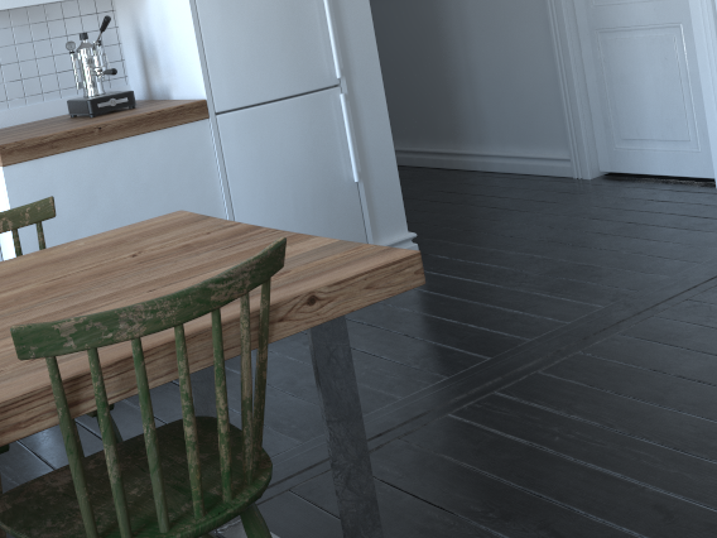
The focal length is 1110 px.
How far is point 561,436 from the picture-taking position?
9.67ft

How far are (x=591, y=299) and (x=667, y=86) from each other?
1778 mm

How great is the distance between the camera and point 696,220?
15.3ft

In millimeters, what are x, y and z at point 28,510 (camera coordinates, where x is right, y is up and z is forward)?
(-552, -395, 1993)

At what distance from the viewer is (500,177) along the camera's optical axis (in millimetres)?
6226

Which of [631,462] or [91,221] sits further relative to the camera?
[91,221]

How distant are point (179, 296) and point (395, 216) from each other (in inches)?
122

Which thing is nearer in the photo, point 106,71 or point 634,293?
point 634,293

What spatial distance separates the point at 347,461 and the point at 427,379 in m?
1.29

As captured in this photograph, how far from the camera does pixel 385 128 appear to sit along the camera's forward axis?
470 centimetres

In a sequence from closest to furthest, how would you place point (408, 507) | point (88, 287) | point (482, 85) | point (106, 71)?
1. point (88, 287)
2. point (408, 507)
3. point (106, 71)
4. point (482, 85)

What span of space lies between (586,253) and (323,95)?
1223 millimetres

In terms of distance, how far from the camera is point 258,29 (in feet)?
13.7

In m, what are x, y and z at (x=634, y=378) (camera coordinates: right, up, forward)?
(0.77, -0.30, 3.21)

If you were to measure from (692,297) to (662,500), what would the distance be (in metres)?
1.35

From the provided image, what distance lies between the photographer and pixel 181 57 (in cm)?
421

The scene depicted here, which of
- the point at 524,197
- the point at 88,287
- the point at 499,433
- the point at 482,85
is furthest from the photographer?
the point at 482,85

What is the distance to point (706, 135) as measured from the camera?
5162 millimetres

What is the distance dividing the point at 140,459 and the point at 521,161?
4.37 m

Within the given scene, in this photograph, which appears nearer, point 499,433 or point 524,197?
point 499,433

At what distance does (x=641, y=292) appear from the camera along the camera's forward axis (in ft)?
12.8

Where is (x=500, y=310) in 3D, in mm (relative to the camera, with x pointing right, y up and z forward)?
(499, -139, 3993)

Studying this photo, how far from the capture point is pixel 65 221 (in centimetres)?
390
